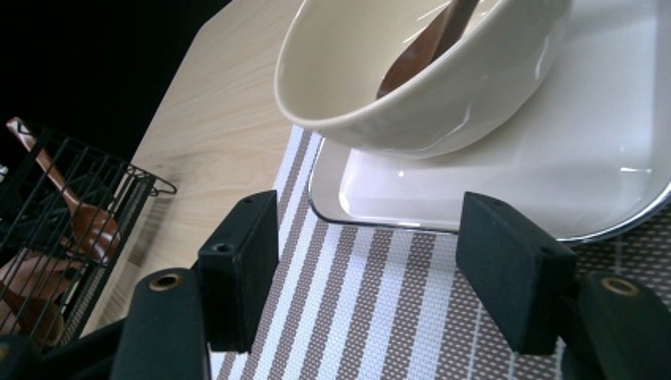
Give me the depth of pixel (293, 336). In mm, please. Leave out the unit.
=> 181
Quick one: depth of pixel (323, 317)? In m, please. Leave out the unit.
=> 0.172
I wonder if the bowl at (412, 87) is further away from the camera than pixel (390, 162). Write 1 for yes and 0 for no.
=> 0
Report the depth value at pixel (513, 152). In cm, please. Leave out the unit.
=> 13.8
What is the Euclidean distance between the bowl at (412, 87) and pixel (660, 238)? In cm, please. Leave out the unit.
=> 8.5
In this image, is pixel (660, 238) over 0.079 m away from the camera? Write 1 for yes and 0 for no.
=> 1
